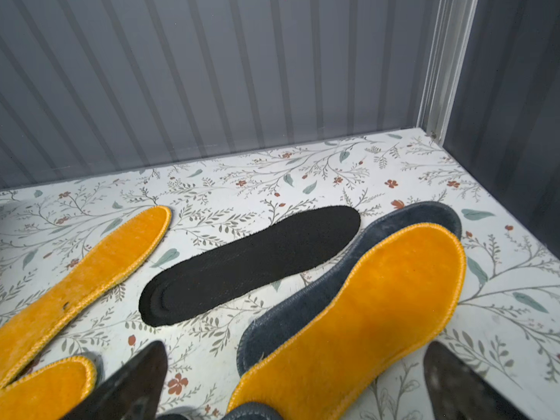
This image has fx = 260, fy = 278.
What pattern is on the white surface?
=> Leafy sprigs and small flowers
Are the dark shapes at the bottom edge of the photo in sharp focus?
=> No, the dark shapes at the bottom edge look blurry.
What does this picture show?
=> Several shoe insoles, some yellow-orange and others dark, lie on a printed white surface in front of grey striped panels.
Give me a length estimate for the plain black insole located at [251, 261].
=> 9.3 in
